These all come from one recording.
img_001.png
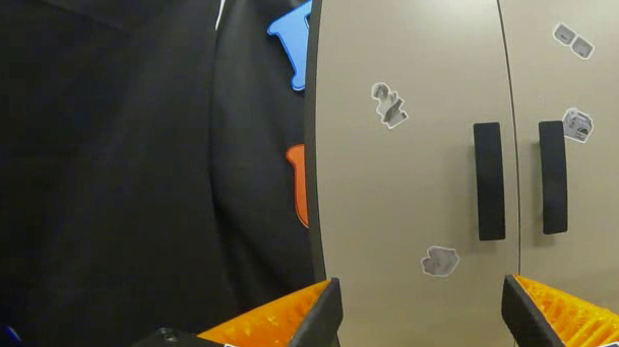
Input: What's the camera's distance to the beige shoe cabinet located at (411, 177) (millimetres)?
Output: 338mm.
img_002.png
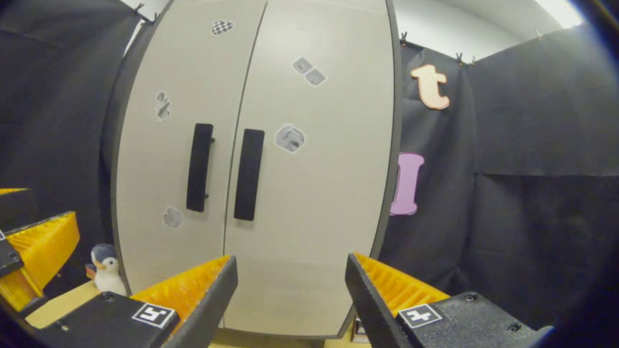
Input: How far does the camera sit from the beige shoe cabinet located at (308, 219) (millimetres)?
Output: 329mm or so.
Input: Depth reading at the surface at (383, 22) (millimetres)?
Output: The depth is 322mm.
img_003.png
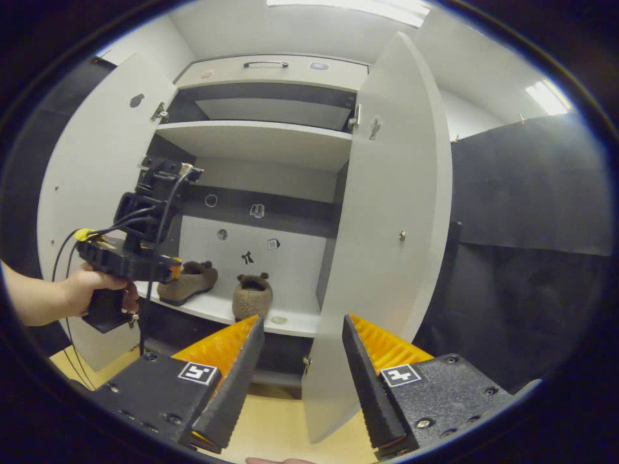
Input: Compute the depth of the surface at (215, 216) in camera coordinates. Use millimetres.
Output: About 640mm from the camera.
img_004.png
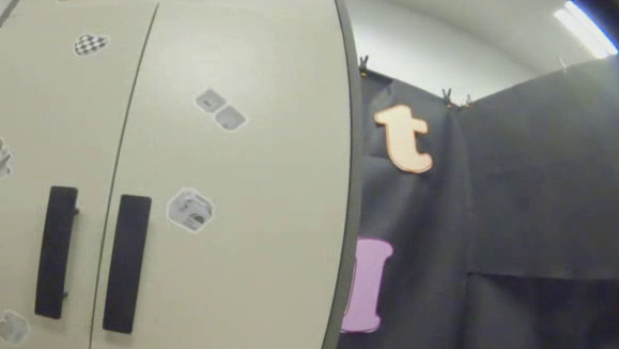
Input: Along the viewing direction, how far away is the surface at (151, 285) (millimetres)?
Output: Around 266mm.
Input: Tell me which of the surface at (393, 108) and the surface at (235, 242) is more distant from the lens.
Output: The surface at (393, 108) is the farther one.
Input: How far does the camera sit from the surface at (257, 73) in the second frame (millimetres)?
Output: About 314mm from the camera.
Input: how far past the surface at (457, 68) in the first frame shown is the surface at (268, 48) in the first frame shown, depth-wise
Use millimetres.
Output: 655mm.
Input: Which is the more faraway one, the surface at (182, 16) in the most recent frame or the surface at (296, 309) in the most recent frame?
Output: It would be the surface at (182, 16) in the most recent frame.
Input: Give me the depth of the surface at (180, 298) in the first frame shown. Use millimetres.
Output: 784mm from the camera.
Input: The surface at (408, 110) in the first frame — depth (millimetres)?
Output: It's roughly 339mm from the lens.
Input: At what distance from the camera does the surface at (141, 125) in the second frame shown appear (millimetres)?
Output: Roughly 321mm.
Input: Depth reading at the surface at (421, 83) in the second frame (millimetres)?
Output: It's about 985mm away.
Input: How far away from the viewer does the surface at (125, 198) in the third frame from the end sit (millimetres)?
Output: Roughly 331mm from the viewpoint.
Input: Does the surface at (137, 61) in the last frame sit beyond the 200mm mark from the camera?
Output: Yes.
